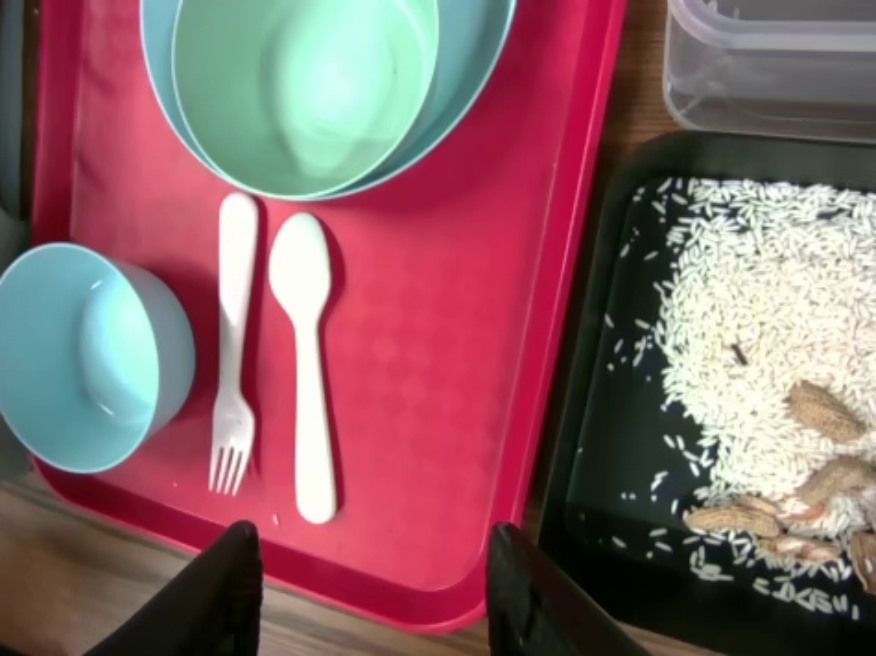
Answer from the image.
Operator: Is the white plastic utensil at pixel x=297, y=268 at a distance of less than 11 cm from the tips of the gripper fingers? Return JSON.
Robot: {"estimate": false}
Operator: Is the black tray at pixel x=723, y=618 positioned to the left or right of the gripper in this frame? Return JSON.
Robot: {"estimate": "right"}
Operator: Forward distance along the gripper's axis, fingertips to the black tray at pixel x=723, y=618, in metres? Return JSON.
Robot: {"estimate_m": 0.100}
